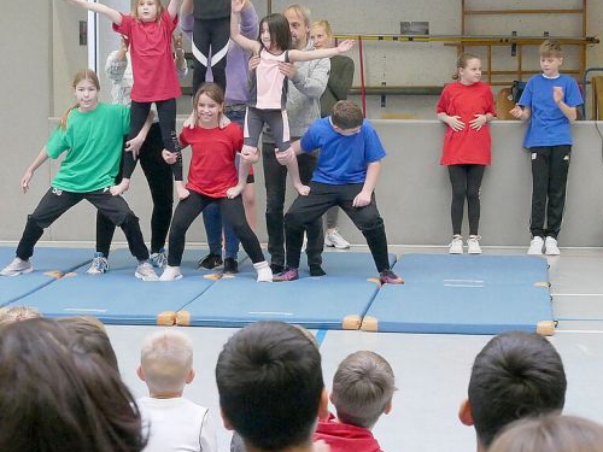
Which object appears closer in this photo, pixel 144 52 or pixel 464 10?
pixel 144 52

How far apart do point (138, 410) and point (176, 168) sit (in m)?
8.14

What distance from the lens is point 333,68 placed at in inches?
454

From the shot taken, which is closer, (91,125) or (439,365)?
(439,365)

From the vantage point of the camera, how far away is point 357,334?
7958 millimetres

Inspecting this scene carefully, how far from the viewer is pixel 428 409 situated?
6.23 metres

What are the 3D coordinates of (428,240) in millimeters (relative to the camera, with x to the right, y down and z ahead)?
(1099, 126, 11945)

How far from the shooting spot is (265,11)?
58.0ft

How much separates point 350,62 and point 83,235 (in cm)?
282

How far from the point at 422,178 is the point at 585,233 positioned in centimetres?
144

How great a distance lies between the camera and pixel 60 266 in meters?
10.3

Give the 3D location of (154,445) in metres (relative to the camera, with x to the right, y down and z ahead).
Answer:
(-0.40, 0.60, 3.75)

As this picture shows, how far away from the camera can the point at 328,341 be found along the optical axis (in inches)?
303

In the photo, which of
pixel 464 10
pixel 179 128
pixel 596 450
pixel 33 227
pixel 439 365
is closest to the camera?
pixel 596 450

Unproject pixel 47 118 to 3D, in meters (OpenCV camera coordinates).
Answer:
(-2.21, -0.94, 11.87)

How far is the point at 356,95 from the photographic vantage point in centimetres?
1796

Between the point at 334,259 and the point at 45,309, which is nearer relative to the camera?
the point at 45,309

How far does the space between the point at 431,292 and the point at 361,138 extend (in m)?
1.21

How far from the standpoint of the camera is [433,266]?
408 inches

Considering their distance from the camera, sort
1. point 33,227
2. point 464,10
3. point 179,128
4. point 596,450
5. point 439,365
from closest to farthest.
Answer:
point 596,450
point 439,365
point 33,227
point 179,128
point 464,10

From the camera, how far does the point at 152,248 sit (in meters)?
10.2

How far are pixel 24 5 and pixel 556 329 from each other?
5.98 m

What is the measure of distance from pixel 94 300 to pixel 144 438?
6.81 meters
